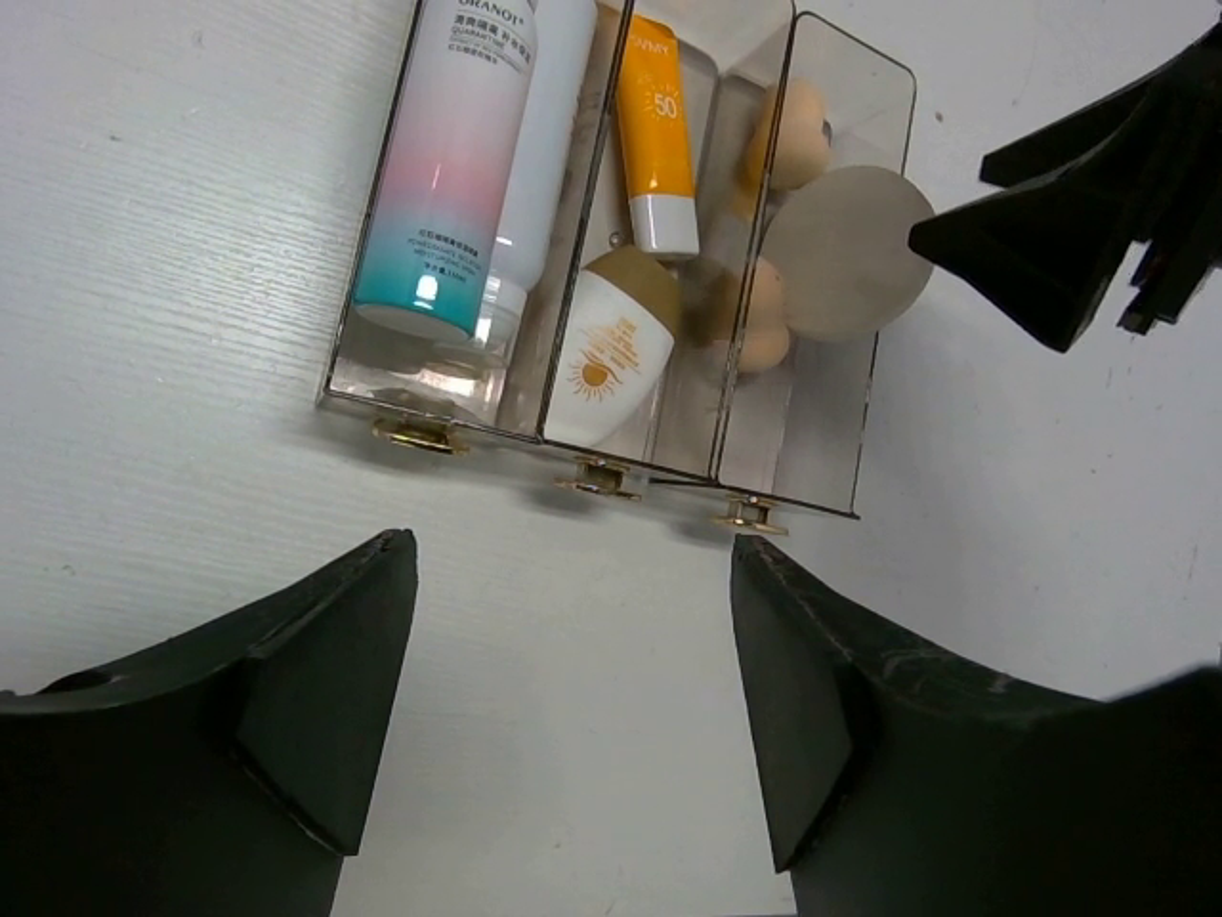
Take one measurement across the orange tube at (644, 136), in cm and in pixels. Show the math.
Real size ~ 3.3 cm
Edge pixels: (621, 139), (688, 132)
Size in the image = sqrt((688 - 621)**2 + (139 - 132)**2) = 67 px
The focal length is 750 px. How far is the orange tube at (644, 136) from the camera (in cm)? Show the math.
Distance = focal length * real size / size in the image = 750 * 3.3 / 67 = 36.9 cm
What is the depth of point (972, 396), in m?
0.471
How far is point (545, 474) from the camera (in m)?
0.353
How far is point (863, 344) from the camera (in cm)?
36.4
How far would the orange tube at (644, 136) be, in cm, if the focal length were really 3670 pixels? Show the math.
Distance = focal length * real size / size in the image = 3670 * 3.3 / 67 = 180.8 cm
